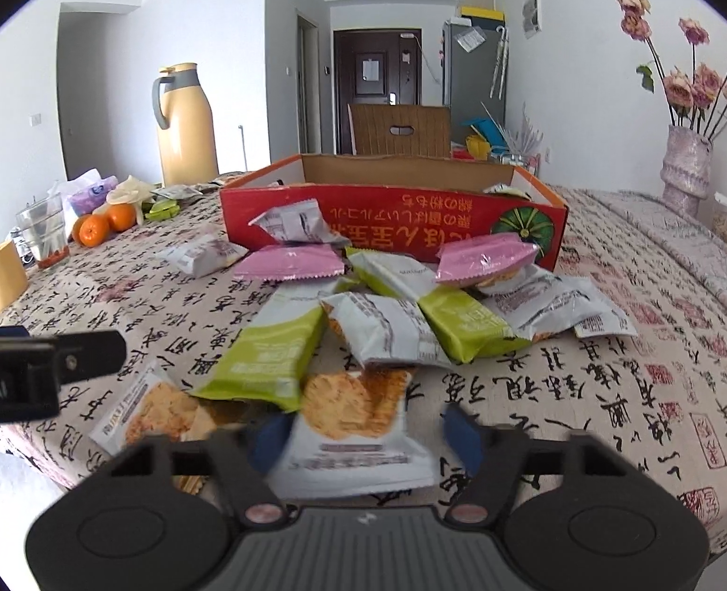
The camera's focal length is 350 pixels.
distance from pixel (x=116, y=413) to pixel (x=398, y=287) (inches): 7
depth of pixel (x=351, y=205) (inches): 12
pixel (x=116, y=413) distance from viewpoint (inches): 6
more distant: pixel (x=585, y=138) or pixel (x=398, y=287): pixel (x=585, y=138)
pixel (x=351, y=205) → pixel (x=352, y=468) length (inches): 9
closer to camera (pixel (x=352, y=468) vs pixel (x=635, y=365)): pixel (x=352, y=468)
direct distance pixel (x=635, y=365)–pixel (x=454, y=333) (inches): 5
